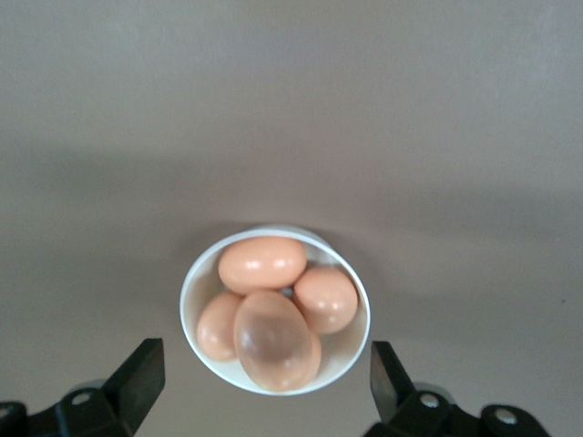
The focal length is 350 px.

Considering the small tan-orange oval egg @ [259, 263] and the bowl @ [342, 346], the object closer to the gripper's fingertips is the small tan-orange oval egg.
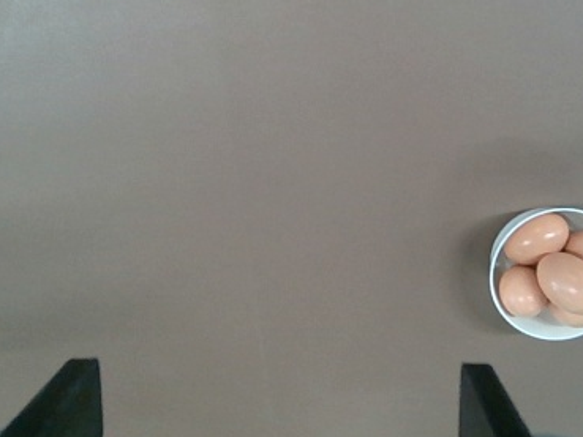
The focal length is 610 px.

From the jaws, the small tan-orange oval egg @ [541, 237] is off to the right as seen in the photo.
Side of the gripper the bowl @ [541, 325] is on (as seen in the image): right
